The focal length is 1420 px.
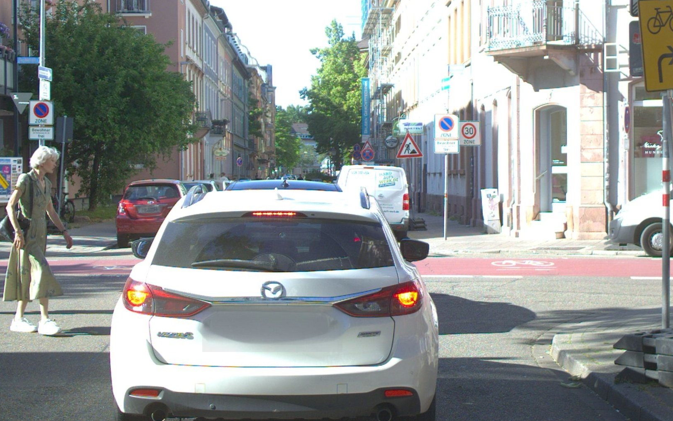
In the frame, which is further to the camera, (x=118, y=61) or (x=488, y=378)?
(x=118, y=61)

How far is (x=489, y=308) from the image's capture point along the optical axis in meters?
16.1

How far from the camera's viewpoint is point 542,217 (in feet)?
107

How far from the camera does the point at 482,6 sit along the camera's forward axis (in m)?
44.1

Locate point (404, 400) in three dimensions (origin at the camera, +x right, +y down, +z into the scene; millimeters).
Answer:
(345, 962, 7249)

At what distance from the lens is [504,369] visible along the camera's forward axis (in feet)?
38.0

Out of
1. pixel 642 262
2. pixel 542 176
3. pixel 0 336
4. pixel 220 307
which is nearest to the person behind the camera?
pixel 220 307

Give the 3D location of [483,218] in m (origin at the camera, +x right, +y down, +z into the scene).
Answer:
(4.34, 0.24, 41.84)

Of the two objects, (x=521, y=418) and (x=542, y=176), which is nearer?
(x=521, y=418)

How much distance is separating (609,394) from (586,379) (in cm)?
80

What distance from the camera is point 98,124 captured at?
4408cm

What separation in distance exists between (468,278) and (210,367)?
1322 centimetres

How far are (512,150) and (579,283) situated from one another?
17.6 m

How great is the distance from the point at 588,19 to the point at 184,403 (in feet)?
83.4

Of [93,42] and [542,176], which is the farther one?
[93,42]

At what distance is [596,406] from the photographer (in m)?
9.88

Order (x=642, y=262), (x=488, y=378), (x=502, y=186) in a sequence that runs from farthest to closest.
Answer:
(x=502, y=186) > (x=642, y=262) > (x=488, y=378)

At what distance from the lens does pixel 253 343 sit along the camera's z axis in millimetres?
7311

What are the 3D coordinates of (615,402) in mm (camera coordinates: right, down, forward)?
(1939, 1318, 9855)

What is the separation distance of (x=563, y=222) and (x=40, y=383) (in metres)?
22.6

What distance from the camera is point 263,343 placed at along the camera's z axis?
7.31m

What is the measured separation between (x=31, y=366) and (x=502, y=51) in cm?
2841

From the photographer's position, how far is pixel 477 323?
1478 centimetres
